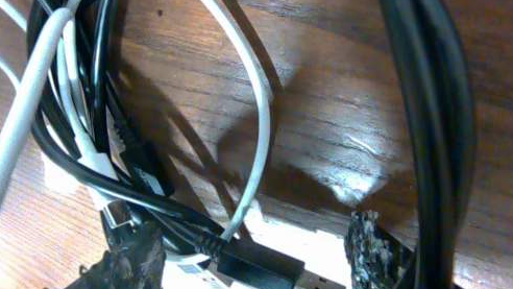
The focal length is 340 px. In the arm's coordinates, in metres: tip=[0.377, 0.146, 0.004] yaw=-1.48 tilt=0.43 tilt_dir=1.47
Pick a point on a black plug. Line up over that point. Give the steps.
Black plug: at (262, 270)
Going straight down, the gripper lands at: (256, 242)
Offset right in the image ≈ 0.004 m
Offset up in the image ≈ -0.005 m
Image right, in the arm's axes = (cos(yaw), sin(yaw)) = (cos(-1.48), sin(-1.48)) = (0.091, -0.996)
Image up, in the arm's axes = (-sin(yaw), cos(yaw)) = (0.996, 0.091)
Move = offset right × image right + offset up × image up = 0.004 × (0.091, -0.996) + (-0.005) × (0.996, 0.091) = (-0.005, -0.004) m
New position = tip + move = (0.377, 0.146) + (-0.005, -0.004) = (0.372, 0.142) m
Distance to move = √((-0.005)² + (-0.004)²) = 0.006 m
Lined up before moving (within 0.02 m)? 0.006 < 0.02, so yes
